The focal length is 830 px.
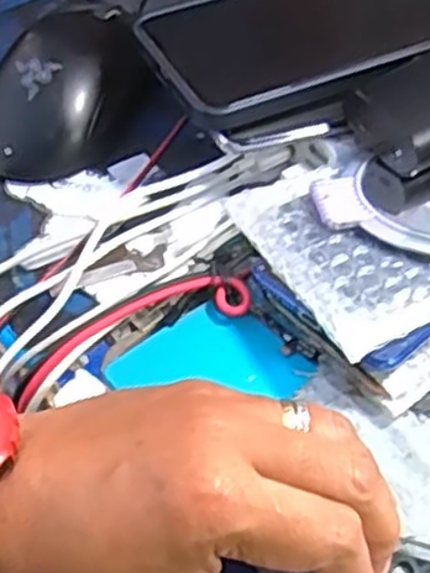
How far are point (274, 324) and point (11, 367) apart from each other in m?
0.11

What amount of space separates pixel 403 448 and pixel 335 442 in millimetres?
68

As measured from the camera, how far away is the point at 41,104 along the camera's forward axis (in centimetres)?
40.4

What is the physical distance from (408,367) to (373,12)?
0.19 m

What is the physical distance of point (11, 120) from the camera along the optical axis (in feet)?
1.31

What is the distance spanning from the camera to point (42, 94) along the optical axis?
0.40 meters

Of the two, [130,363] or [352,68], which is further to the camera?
[352,68]

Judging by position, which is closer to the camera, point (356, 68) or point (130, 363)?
point (130, 363)

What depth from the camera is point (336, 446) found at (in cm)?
26.0

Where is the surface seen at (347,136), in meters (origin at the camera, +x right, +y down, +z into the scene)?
(0.059, -0.066, 0.380)

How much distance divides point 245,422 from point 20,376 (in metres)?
0.12

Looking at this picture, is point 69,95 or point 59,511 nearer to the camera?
point 59,511

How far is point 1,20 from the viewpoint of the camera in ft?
1.61

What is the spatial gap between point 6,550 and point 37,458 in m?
0.03

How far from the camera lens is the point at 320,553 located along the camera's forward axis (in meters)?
0.24

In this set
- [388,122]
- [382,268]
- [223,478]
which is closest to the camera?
[223,478]

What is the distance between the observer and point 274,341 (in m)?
0.35

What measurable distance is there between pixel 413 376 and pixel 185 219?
0.13 meters

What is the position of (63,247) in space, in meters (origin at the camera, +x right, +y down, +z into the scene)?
(-0.068, -0.017, 0.372)

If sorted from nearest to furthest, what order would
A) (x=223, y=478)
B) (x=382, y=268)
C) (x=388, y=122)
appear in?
1. (x=223, y=478)
2. (x=382, y=268)
3. (x=388, y=122)

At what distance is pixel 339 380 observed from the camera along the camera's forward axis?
1.103 ft

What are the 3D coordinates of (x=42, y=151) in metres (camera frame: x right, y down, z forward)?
(-0.084, -0.065, 0.410)

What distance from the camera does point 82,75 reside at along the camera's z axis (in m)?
0.41
